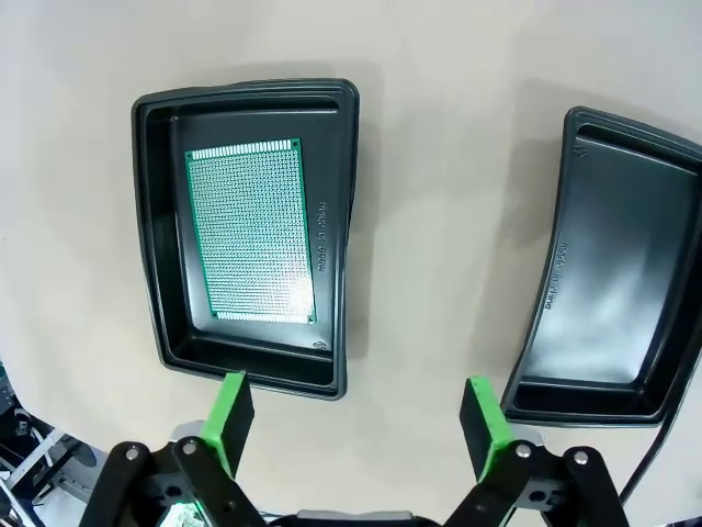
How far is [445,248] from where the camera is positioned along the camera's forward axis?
0.228 m

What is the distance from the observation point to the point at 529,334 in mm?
203

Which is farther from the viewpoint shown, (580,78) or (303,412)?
(303,412)

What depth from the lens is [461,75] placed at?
19.1cm

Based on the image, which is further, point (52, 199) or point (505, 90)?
point (52, 199)

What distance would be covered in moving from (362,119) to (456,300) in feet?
0.402

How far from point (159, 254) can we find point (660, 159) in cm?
32.6

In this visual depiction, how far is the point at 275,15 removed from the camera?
0.195 m

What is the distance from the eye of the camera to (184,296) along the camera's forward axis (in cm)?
27.0

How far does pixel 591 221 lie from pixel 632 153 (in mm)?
50

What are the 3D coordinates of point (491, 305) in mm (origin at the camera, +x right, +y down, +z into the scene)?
(89, 20, 235)

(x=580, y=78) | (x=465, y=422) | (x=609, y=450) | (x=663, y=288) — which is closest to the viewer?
(x=465, y=422)

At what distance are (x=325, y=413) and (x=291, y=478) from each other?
0.097m

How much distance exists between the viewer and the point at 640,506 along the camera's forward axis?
0.277 meters

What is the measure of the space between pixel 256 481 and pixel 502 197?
0.331 metres

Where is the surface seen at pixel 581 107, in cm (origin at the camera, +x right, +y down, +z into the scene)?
(11.5, -8.3, 15.9)

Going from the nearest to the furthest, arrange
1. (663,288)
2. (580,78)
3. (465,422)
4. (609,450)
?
(465,422)
(580,78)
(663,288)
(609,450)

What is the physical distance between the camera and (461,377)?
256mm

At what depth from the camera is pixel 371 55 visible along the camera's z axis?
19.6 centimetres

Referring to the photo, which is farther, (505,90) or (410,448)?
(410,448)

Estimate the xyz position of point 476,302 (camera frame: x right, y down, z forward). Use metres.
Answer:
(0.079, 0.018, 0.236)

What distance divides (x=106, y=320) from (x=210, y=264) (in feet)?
0.450

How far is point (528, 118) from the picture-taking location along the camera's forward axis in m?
0.192
